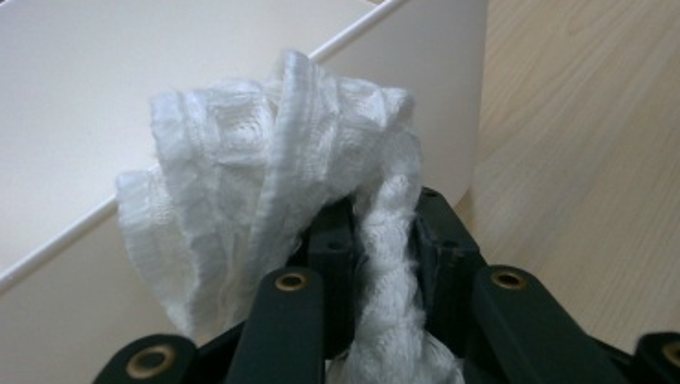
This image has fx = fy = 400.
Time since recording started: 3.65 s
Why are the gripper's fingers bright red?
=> They aren't red; they're black.
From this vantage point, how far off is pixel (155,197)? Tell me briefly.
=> The distance from the camera to pixel (155,197) is 0.08 metres.
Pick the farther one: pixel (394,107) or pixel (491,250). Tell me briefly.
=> For pixel (394,107) versus pixel (491,250), the deeper object is pixel (491,250).
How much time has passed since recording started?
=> 3.65 seconds
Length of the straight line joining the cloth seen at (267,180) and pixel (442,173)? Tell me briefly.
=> distance from the cloth seen at (267,180) to pixel (442,173) is roughly 0.13 metres
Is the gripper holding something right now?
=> Yes, it is.
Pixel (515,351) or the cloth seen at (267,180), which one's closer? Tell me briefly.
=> Of pixel (515,351) and the cloth seen at (267,180), the one nearer the lens is pixel (515,351).
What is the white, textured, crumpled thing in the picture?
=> It is a white cloth that looks like a small towel.
